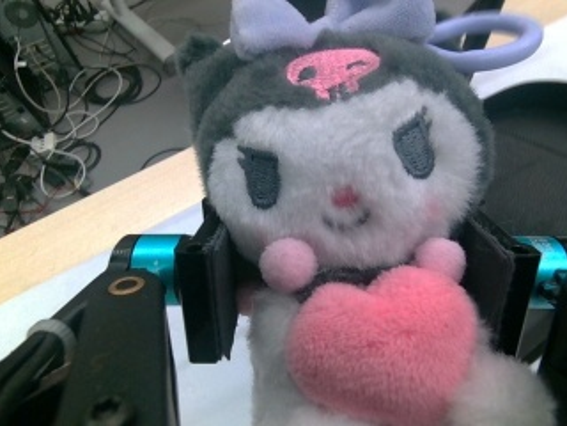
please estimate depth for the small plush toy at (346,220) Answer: 3.1 in
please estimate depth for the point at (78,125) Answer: 52.1 in
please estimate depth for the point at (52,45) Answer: 50.7 in
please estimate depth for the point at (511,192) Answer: 10.3 in
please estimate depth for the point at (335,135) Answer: 3.0 in
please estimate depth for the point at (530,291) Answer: 3.0 in
